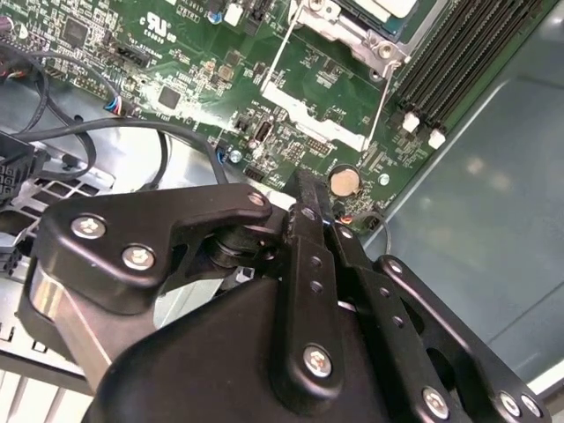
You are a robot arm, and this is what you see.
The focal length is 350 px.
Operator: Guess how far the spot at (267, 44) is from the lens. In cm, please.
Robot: That's 20.0 centimeters.
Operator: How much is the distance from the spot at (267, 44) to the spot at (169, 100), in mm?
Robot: Best guess: 68 millimeters.
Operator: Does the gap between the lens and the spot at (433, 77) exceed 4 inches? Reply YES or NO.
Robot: YES
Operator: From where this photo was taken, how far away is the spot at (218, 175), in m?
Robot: Estimated at 0.199 meters.
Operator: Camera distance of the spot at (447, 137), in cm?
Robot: The spot at (447, 137) sits about 22.7 centimeters away.
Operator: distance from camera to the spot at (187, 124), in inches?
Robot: Approximately 8.7 inches.
